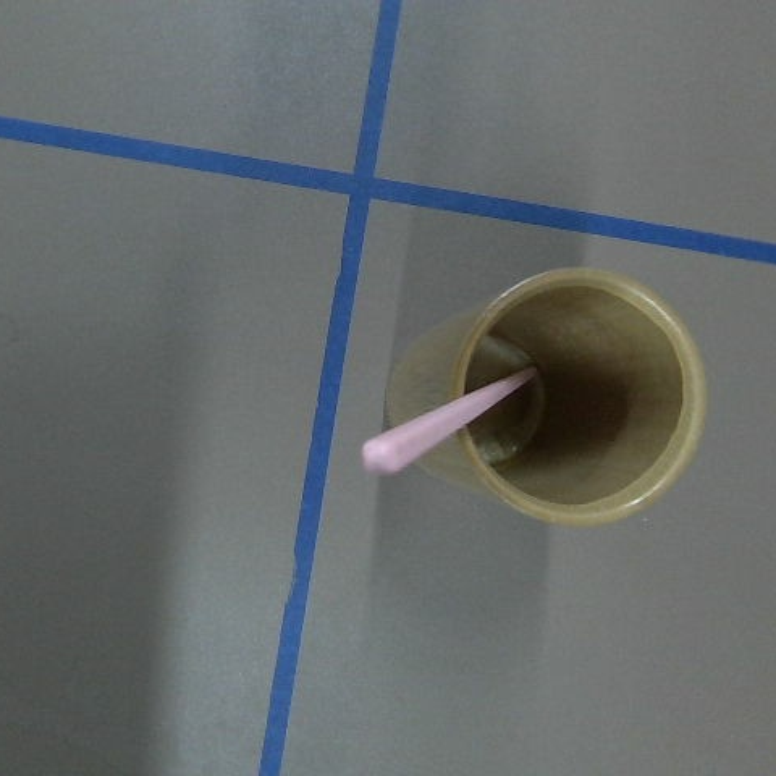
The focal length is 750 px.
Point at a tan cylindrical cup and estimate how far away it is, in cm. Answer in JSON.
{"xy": [598, 435], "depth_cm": 29.2}
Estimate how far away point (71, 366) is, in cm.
35.8
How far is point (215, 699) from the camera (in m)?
0.36
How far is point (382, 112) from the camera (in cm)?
36.5
